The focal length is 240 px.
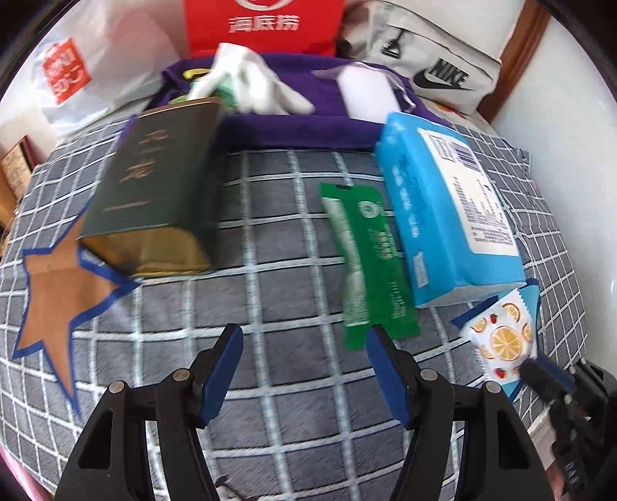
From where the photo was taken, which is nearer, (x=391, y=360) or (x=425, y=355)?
(x=391, y=360)

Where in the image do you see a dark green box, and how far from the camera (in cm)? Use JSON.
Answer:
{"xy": [154, 185], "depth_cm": 9.8}

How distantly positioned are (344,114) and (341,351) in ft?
0.802

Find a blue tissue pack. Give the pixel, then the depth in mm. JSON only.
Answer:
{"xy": [444, 208], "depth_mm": 123}

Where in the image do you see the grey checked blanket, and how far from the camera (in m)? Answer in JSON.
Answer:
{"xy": [270, 239], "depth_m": 0.163}

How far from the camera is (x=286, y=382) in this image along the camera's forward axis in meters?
0.129

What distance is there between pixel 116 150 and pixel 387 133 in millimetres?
213

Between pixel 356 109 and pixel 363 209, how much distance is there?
11.1 centimetres

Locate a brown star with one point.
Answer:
[58,293]

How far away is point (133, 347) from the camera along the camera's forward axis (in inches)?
4.76

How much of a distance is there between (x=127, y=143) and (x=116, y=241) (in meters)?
0.076

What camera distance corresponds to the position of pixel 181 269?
0.138m

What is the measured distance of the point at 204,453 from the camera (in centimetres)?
10.2

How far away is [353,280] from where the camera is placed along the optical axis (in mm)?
157

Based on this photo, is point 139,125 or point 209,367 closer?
point 209,367

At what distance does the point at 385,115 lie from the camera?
186 mm

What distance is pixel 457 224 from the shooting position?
0.119 meters

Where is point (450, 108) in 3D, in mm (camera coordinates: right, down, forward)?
(290, -318, 323)

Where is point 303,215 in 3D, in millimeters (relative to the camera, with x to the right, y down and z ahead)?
(-1, -39, 173)

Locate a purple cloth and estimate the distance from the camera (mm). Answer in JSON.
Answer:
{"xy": [293, 127], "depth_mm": 174}

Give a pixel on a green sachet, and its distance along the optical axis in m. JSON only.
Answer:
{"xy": [366, 262], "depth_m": 0.162}

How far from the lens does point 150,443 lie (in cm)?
9.7
